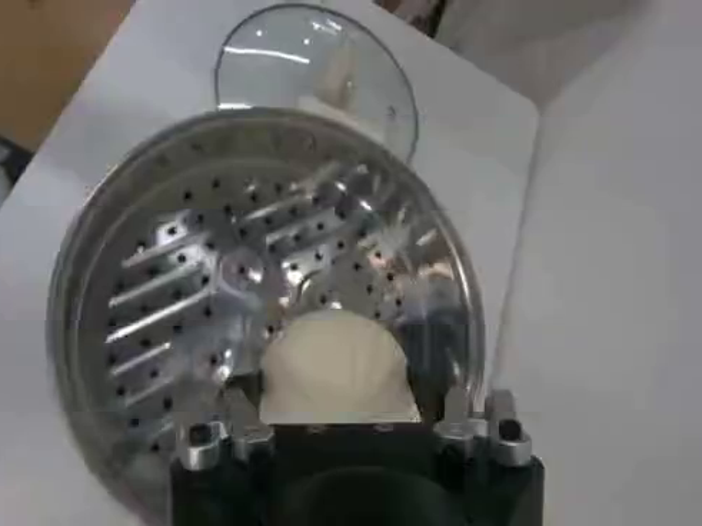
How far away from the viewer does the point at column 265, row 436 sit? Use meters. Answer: It's roughly 0.123 m from the lens.
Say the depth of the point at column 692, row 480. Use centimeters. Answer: Its depth is about 35.5 cm.
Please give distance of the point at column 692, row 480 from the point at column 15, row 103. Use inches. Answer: Looks like 57.1 in.
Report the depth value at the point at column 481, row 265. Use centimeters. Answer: Depth: 64.6 cm.
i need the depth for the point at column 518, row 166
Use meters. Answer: Roughly 0.725 m from the viewpoint.
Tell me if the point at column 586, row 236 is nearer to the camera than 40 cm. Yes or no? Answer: no
